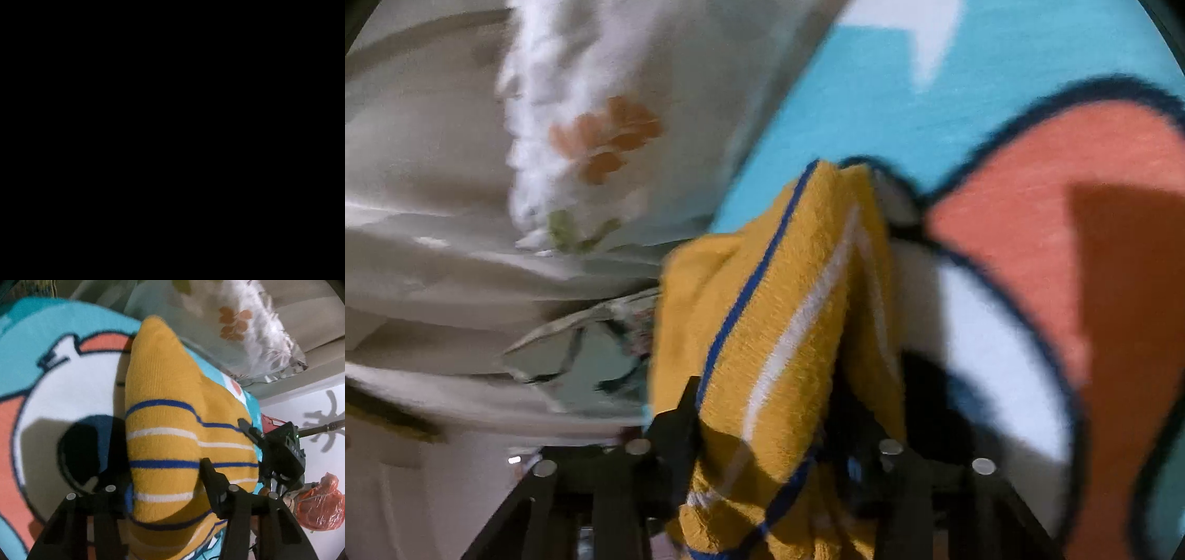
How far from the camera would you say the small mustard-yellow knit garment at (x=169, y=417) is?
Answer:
11.1 centimetres
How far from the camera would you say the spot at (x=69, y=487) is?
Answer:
9.3 centimetres
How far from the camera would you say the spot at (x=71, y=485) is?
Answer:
9.5 centimetres
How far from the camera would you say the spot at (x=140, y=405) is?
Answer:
11.6 centimetres
